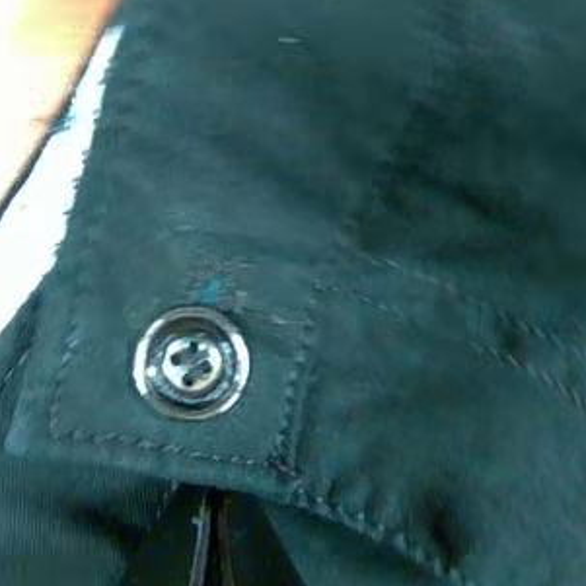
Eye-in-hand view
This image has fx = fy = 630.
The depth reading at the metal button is 9.5 cm.
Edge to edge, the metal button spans 1.7 cm.
